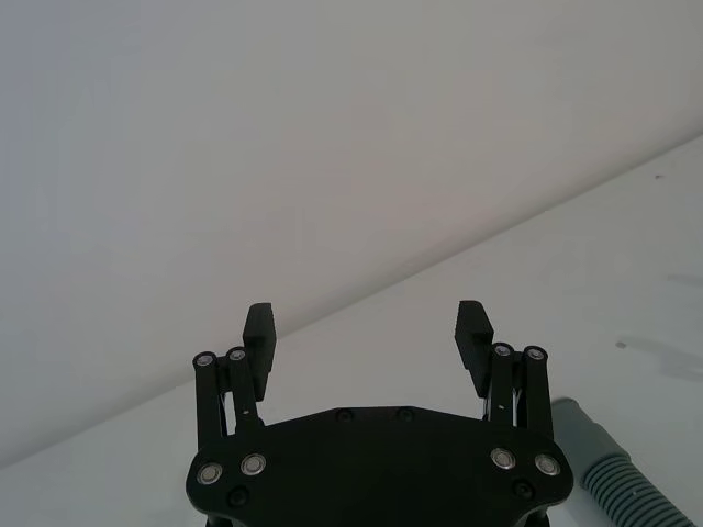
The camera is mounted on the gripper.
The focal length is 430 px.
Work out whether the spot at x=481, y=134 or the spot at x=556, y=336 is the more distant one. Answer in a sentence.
That's the spot at x=481, y=134.

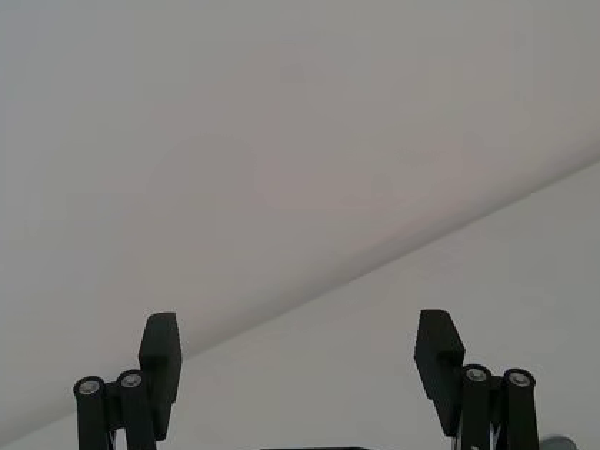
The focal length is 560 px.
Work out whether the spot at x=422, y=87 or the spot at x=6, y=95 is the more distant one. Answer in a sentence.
That's the spot at x=422, y=87.

